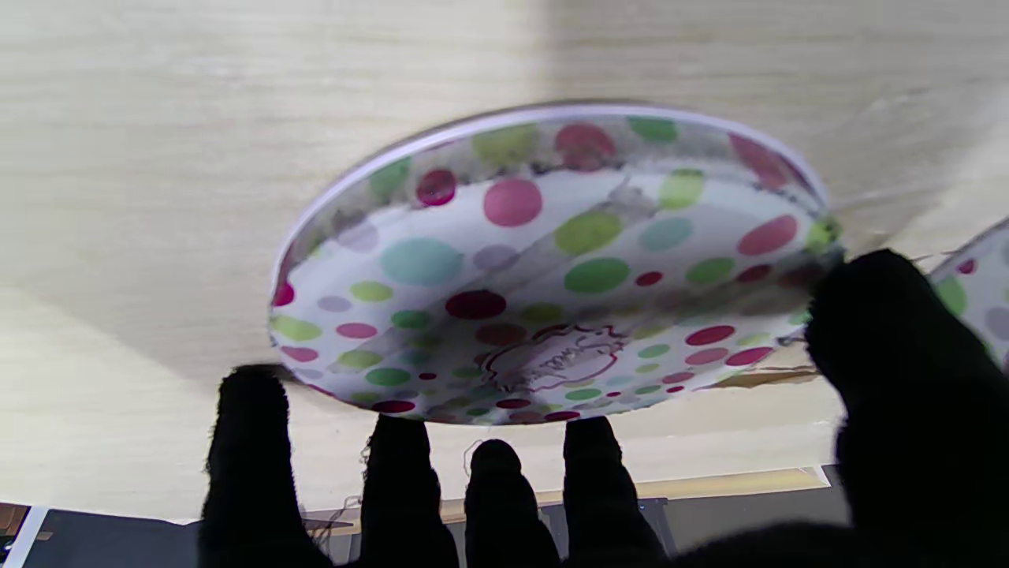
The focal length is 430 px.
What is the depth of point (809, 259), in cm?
7.1
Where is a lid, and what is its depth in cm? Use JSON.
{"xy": [552, 268], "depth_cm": 6.5}
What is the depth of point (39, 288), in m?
0.092
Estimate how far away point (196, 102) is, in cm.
5.9
